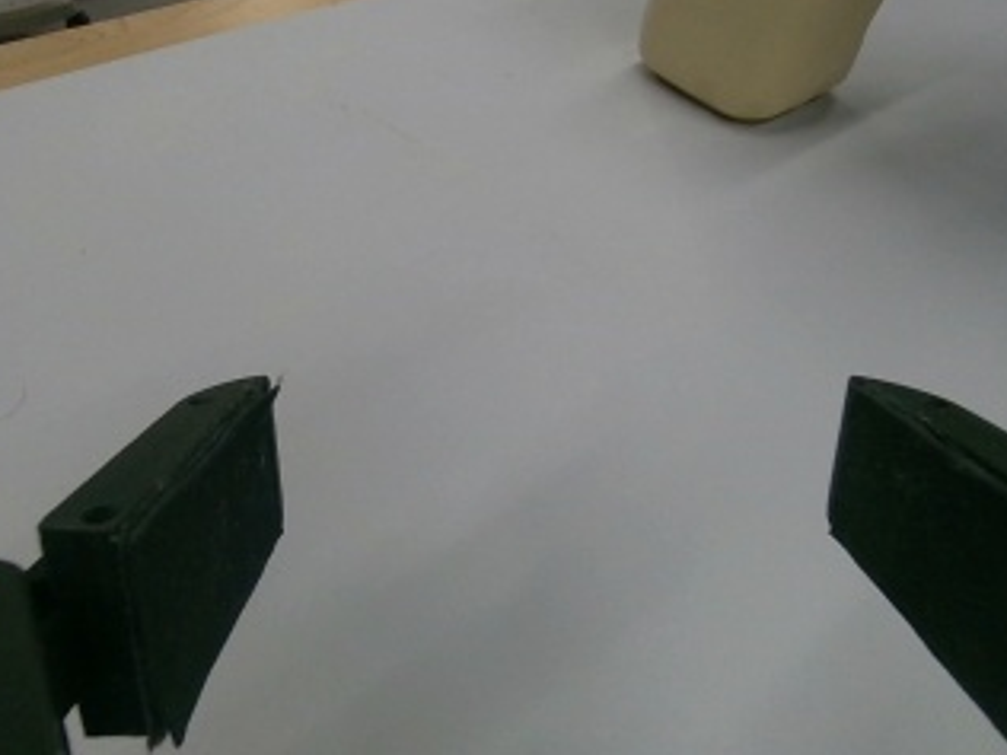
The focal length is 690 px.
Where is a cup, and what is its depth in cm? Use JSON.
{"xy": [756, 52], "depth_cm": 28.4}
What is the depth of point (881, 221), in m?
0.270
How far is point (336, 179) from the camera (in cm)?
27.3
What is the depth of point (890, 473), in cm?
8.5
